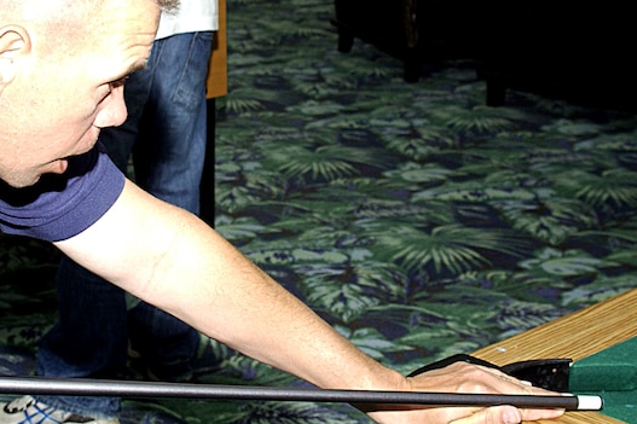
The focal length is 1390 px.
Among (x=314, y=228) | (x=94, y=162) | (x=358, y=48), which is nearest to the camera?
(x=94, y=162)

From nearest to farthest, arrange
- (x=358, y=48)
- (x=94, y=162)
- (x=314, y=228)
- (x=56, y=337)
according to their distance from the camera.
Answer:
(x=94, y=162) < (x=56, y=337) < (x=314, y=228) < (x=358, y=48)

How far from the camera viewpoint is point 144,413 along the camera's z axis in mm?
3164

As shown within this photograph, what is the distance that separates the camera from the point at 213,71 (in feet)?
12.4

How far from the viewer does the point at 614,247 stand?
4.30 meters

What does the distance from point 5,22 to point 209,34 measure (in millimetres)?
1801

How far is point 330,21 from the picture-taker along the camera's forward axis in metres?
7.79

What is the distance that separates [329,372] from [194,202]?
1.43 meters

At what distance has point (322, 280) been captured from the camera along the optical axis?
3.97m

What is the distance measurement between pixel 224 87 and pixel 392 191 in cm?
119

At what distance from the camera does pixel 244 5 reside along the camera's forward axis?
830cm

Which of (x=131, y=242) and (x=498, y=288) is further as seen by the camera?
(x=498, y=288)

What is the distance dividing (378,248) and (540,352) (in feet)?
8.32

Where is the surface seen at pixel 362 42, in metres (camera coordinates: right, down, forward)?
(0.23, -0.89, 7.35)

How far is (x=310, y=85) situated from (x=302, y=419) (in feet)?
11.0

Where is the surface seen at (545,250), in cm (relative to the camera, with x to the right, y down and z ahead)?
(68, 12, 427)

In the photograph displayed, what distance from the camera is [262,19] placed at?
311 inches

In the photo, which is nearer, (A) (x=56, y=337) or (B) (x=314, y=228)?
(A) (x=56, y=337)

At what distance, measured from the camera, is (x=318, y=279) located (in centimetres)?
398

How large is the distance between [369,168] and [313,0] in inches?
141

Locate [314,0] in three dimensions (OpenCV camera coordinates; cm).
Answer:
(-2, -129, 848)

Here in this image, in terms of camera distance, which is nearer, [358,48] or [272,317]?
[272,317]

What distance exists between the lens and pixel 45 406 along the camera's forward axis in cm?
307
